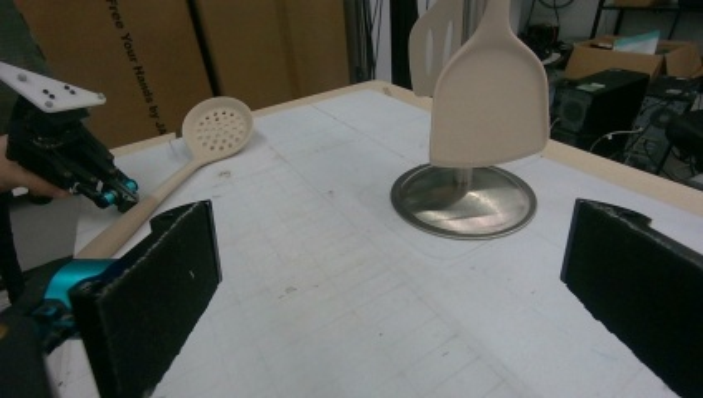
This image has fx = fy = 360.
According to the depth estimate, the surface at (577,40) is 2.8m from the camera.
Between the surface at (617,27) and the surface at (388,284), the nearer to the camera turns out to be the surface at (388,284).
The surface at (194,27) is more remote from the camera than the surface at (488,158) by 1.4m.
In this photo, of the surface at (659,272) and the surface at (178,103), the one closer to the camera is the surface at (659,272).
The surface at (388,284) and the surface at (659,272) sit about 0.2m from each other.
